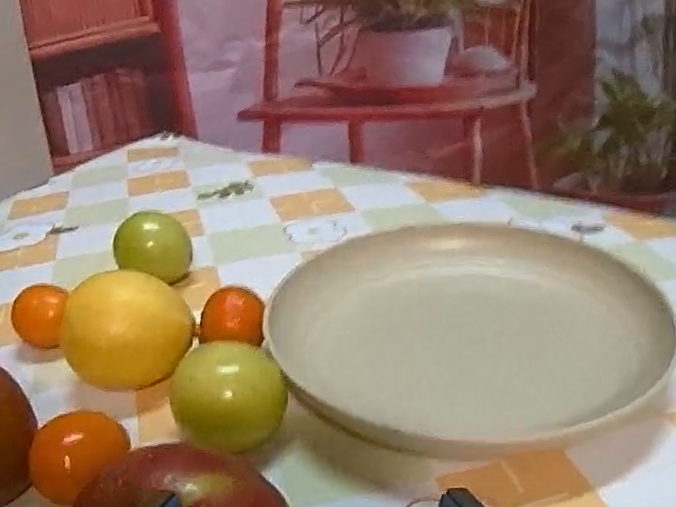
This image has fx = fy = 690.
> If the lemon at pixel (126, 341) and the green fruit at pixel (229, 396) swapped places, would the lemon at pixel (126, 341) end up farther right in the picture?
Yes.
> If the green fruit at pixel (229, 396) were moved halfway toward the lemon at pixel (126, 341), would it then be right of the lemon at pixel (126, 341) in the camera's view?
Yes.
